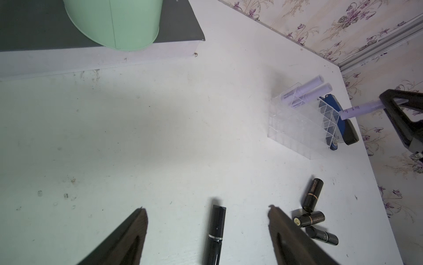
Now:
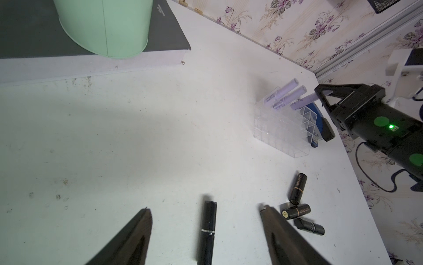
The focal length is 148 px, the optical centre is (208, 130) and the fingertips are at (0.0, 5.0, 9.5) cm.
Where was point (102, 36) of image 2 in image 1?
[108, 25]
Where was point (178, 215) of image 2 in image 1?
[186, 219]
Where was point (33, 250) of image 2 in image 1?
[42, 249]
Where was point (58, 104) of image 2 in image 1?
[66, 99]
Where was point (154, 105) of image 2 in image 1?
[164, 101]
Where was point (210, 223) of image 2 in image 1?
[218, 229]
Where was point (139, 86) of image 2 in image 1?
[149, 80]
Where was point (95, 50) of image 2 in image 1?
[102, 41]
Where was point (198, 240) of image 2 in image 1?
[205, 244]
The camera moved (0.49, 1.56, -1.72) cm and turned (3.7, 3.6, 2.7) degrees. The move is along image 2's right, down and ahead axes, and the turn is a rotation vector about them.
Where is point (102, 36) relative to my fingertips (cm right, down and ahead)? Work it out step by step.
In image 1: (108, 25)
Lens distortion: small
Without the rotation = (108, 25) rotated by (-3.7, -3.6, -2.7) degrees = (94, 39)
Disparity in x = 94 − 102 = -8 px, too small to triangulate
Depth by eye ≈ 17.5 cm
Right of the camera ≈ -12.6 cm
Down from the camera ≈ -10.4 cm
Offset = (right, down, depth) − fingertips = (-12.6, -10.4, 17.5) − (0.0, 5.0, 9.5) = (-12.6, -15.4, 8.0) cm
Would the fingertips close on that exact spot? no
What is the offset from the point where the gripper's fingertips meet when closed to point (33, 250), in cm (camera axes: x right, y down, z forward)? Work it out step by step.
In image 1: (42, 249)
Lens distortion: small
Without the rotation = (42, 249) rotated by (-3.7, -3.6, -2.7) degrees = (15, 286)
Disparity in y = 286 − 250 = 36 px
Pixels from centre = 286 − 130 = 156 px
Depth = (focal length × move down − pixels from centre × move ahead) ÷ disparity = (148 × 1.56 − 156 × (-1.72)) ÷ 36 = (230.88 − (-268.32)) ÷ 36 = 499.2 ÷ 36 = 13.9 cm
Right of the camera ≈ -16.4 cm
Down from the camera ≈ 10.6 cm
Offset = (right, down, depth) − fingertips = (-16.4, 10.6, 13.9) − (0.0, 5.0, 9.5) = (-16.4, 5.6, 4.4) cm
Would the fingertips close on that exact spot? no
